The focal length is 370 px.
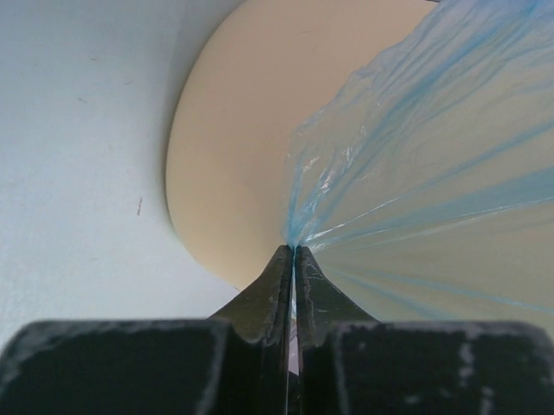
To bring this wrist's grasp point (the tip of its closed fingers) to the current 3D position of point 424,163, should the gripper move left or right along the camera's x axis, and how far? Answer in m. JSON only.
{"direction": "right", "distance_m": 0.066}

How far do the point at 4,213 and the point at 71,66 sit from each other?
5.8cm

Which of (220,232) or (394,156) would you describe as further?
(220,232)

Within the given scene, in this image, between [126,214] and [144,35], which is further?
[126,214]

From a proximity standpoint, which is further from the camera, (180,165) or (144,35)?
(180,165)

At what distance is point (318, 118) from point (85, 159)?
103 mm

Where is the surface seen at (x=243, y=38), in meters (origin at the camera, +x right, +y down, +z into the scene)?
(-0.016, -0.081, 0.178)

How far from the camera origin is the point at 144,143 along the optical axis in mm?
188

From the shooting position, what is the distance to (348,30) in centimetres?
17.0

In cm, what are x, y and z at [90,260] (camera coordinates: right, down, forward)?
(-9.1, 2.6, 18.5)

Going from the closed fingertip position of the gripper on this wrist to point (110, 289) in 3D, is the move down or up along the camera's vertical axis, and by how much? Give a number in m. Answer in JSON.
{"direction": "down", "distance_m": 0.026}

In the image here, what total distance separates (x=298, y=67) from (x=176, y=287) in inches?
7.02

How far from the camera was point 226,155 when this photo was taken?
7.06 inches

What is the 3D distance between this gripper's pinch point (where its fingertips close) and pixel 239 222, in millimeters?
46

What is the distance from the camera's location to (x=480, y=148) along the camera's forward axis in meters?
0.179

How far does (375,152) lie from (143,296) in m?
0.167

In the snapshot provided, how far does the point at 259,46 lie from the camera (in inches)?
6.87

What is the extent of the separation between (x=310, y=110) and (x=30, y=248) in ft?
0.429

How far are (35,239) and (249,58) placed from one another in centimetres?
12.0

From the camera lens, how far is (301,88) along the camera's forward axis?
0.562 ft

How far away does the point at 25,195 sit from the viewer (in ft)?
0.468

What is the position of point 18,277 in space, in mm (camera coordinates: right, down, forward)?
(-103, 28, 153)

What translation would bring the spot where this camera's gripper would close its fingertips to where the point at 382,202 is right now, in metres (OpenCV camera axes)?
(0.045, -0.021, 0.029)

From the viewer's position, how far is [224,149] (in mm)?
179

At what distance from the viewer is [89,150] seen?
0.526ft
